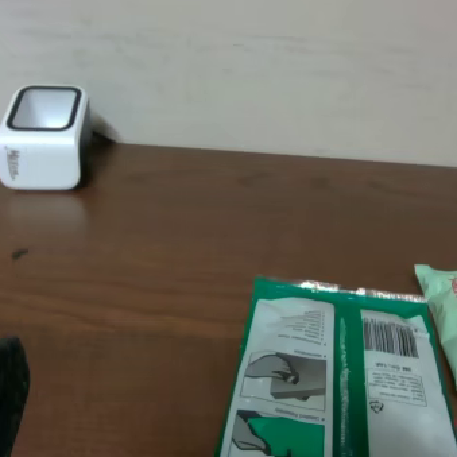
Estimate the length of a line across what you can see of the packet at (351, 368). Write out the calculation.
Actual size ~ 13.2 cm
Endpoints: (239, 368), (438, 368)
Apparent size = 438 - 239 = 199 px
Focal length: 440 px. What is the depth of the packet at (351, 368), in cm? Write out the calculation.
Depth = focal length * actual size / apparent size = 440 * 13.2 / 199 = 29.2 cm
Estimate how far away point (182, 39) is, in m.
0.551
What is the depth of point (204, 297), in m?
0.360
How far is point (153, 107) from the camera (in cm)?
59.7
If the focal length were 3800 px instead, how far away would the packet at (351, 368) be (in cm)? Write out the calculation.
Depth = focal length * actual size / apparent size = 3800 * 13.2 / 199 = 252.1 cm
